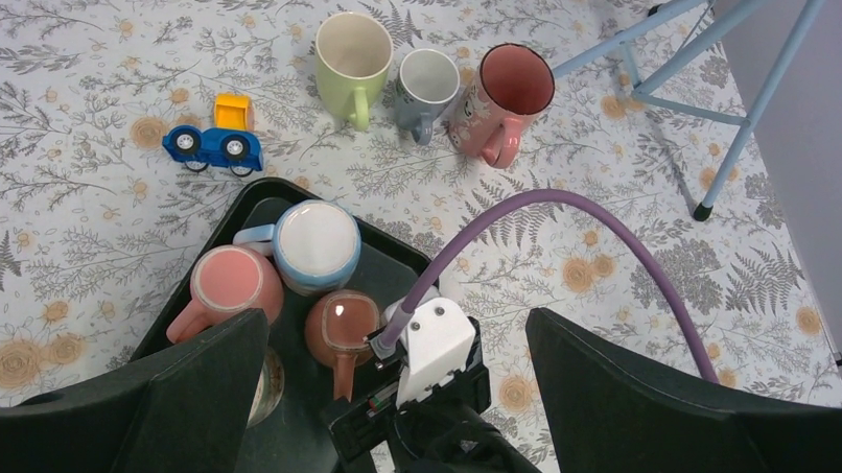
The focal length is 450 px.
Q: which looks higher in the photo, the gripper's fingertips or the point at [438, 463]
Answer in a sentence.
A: In the photo, the gripper's fingertips appear higher than the point at [438, 463].
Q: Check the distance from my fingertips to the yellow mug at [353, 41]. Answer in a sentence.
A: From the fingertips, the distance to the yellow mug at [353, 41] comes to 0.43 metres.
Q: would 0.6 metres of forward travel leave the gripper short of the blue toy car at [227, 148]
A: nope
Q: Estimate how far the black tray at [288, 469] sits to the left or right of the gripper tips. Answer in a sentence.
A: With respect to the gripper tips, the lateral displacement of the black tray at [288, 469] is 0.12 metres to the left.
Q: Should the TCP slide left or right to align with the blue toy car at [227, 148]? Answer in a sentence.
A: In this image, the blue toy car at [227, 148] sits on the gripper's left.
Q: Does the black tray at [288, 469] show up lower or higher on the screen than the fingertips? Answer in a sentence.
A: The black tray at [288, 469] is lower in the image.
